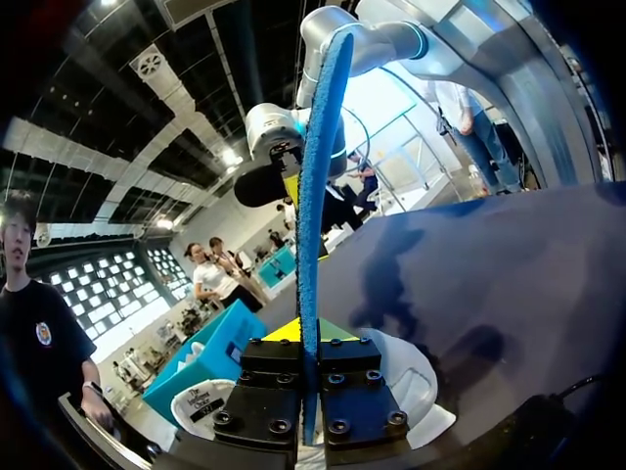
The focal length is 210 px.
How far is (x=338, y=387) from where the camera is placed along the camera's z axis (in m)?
0.061

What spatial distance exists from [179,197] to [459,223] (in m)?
8.260

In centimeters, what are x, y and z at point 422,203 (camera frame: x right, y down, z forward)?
(160.3, -52.9, 266.7)

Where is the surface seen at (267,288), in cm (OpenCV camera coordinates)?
(-32.6, 36.0, 148.0)

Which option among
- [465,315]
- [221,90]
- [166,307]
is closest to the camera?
[465,315]

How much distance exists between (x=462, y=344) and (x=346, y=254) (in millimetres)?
627

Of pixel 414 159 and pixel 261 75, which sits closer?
pixel 414 159

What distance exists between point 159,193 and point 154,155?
1975mm

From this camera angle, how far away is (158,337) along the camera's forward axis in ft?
17.176

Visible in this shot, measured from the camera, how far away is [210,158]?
263.68 inches

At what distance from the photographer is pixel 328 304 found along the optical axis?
1.677 feet

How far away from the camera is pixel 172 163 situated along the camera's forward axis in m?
5.405

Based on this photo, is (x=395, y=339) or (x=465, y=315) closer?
(x=395, y=339)

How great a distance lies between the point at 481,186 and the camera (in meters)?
1.627

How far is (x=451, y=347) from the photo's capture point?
16.7cm

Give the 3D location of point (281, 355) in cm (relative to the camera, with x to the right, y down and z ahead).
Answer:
(-1.2, 4.5, 7.1)

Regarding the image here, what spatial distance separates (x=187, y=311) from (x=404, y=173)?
8.500m

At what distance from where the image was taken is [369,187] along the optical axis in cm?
324.4

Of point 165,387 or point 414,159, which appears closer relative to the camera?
point 165,387

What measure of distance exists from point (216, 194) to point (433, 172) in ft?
23.926

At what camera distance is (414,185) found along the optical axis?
326.2cm

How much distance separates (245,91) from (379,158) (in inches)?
184.96

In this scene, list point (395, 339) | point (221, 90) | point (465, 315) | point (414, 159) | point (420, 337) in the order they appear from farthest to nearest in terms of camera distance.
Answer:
point (221, 90)
point (414, 159)
point (420, 337)
point (465, 315)
point (395, 339)
